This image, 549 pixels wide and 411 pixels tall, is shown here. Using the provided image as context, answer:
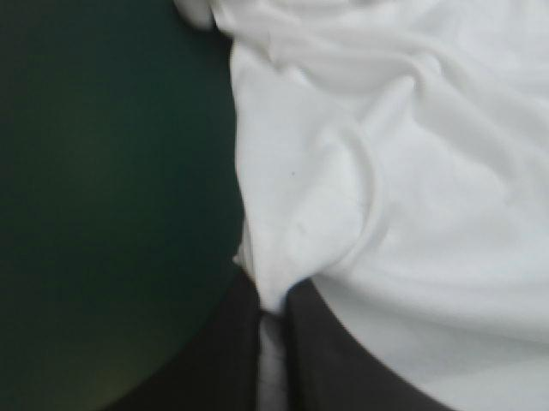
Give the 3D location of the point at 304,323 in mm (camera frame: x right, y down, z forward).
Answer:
(7, 28, 86)

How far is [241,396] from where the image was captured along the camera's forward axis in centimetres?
6.2

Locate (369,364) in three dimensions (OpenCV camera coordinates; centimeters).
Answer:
(1.7, 3.0, 7.2)

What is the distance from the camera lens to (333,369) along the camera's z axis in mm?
69

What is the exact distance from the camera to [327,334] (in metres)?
0.08

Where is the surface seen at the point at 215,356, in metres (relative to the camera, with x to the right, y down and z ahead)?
(-0.010, 0.030, 0.074)

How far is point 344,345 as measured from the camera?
3.08 inches

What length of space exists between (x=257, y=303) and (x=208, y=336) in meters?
0.02

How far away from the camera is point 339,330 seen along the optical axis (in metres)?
0.08

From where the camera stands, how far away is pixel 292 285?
102 millimetres

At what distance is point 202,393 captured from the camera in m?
0.06

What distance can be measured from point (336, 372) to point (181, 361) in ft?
0.09

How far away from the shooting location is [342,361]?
72 millimetres

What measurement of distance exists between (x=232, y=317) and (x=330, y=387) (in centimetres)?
3.0

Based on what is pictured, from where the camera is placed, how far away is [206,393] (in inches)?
2.44
